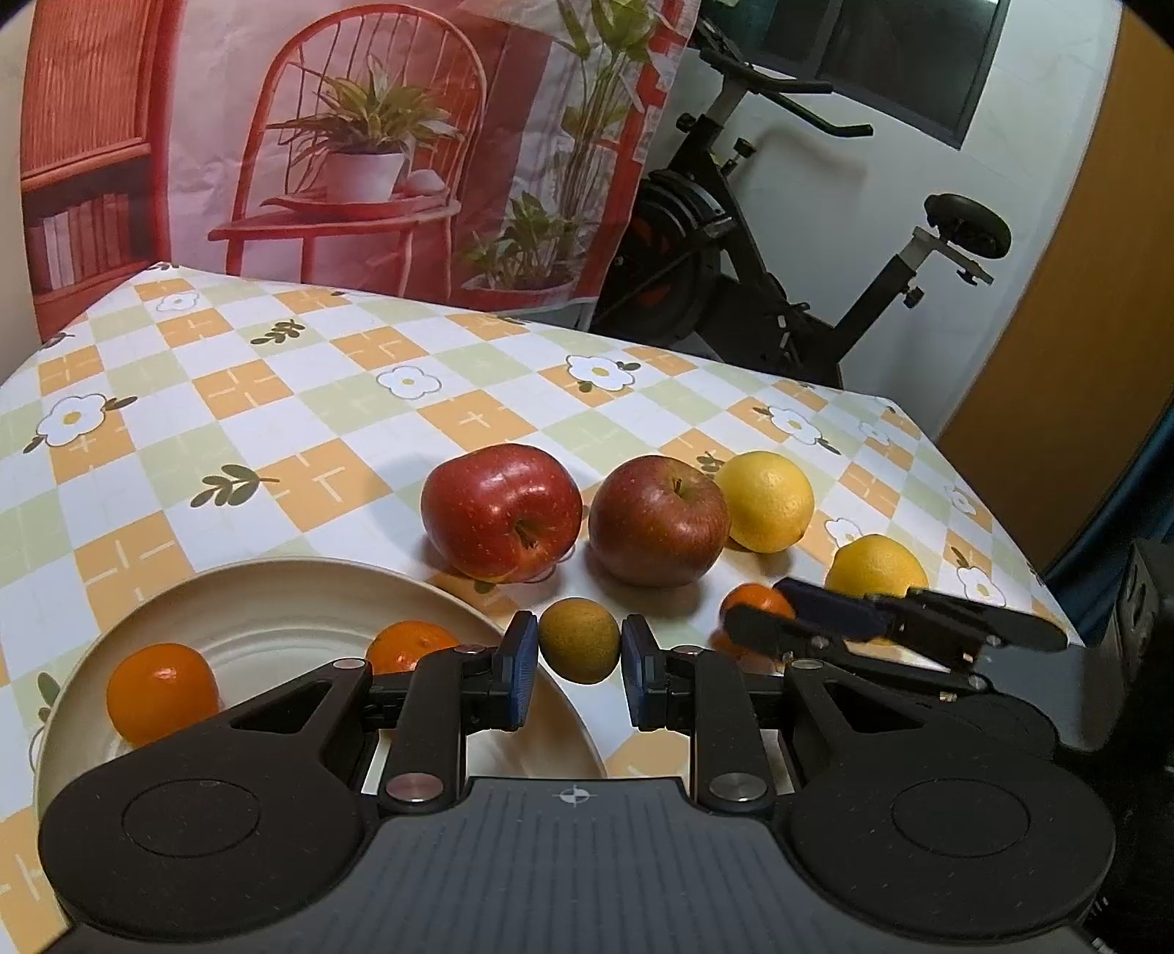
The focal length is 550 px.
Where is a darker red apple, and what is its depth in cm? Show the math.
Pixel: (503, 508)
Opposite edges: (431, 539), (577, 490)
Size in the image = √((577 − 431)² + (539 − 490)²) = 154 px
Physical size ≈ 6.5 cm
Depth = focal length × physical size ÷ size in the image = 550 × 6.5 ÷ 154 = 23.2 cm
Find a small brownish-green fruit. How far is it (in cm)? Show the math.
Pixel: (577, 630)
Opposite edges: (579, 597), (579, 682)
Size in the image = 682 − 597 = 85 px
Physical size ≈ 2.4 cm
Depth = focal length × physical size ÷ size in the image = 550 × 2.4 ÷ 85 = 15.5 cm
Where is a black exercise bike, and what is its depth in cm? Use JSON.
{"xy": [666, 289], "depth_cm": 133.5}
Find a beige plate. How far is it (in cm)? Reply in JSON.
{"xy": [266, 621], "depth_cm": 18.7}
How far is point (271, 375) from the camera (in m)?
0.320
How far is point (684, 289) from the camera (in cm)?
130.4
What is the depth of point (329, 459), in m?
0.278
